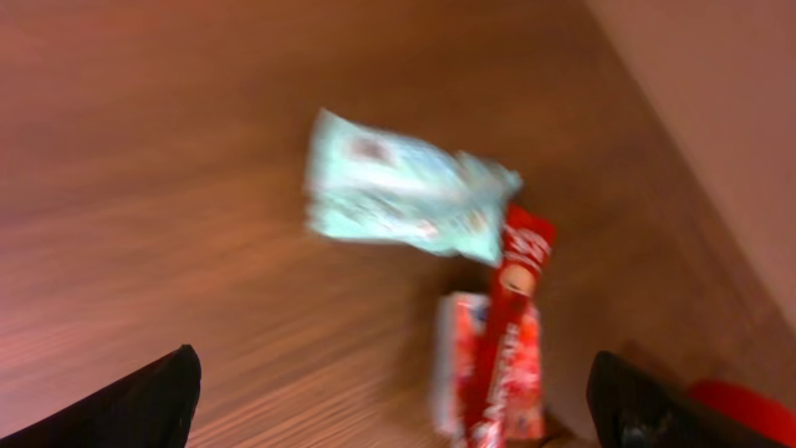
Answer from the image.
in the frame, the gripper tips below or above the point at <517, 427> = above
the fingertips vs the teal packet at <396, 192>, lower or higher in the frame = lower
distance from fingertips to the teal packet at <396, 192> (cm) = 13.4
